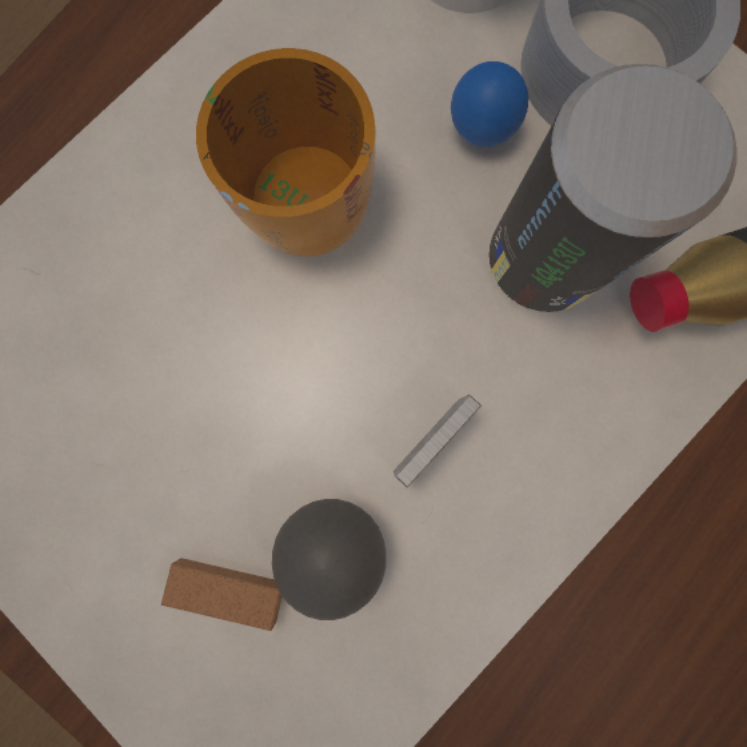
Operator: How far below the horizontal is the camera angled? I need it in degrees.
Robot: 83 degrees.
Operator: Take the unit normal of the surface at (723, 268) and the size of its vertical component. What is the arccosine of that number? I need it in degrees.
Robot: 26 degrees.
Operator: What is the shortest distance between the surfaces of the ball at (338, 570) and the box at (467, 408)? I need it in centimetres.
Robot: 2.3 cm.
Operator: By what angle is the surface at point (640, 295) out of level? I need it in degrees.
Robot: 90 degrees.
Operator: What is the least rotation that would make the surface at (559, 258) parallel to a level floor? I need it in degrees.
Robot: 90 degrees.
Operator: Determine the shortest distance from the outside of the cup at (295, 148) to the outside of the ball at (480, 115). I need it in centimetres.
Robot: 5.3 cm.
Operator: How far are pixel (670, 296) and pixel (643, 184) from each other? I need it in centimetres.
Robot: 10.1 cm.
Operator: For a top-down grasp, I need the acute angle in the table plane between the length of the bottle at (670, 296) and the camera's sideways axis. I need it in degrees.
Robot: 18 degrees.
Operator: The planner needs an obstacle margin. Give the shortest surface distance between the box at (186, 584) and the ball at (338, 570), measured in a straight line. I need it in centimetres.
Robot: 0.8 cm.
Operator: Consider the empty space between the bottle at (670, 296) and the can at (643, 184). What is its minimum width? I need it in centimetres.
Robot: 1.2 cm.
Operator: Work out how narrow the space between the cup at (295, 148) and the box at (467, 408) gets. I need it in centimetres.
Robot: 10.7 cm.
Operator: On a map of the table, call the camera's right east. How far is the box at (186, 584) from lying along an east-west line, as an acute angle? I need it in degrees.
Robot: 12 degrees.
